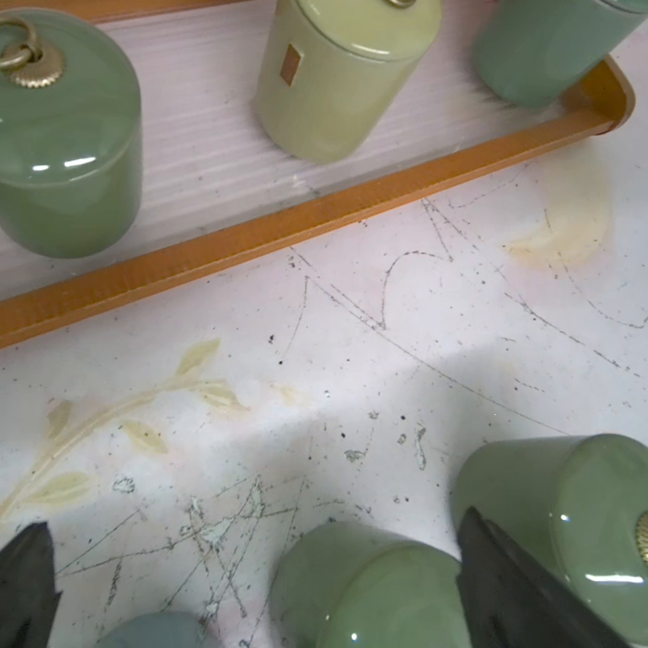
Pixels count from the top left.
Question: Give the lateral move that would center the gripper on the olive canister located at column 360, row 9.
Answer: 4.5 centimeters right

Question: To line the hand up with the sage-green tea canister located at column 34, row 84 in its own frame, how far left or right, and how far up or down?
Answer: 8.0 centimeters left, then 7.8 centimeters up

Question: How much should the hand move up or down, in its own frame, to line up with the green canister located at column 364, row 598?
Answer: 7.1 centimeters down

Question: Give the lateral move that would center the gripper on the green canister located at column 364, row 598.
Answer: 3.6 centimeters right

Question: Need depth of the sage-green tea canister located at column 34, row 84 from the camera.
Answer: Approximately 16.0 centimeters

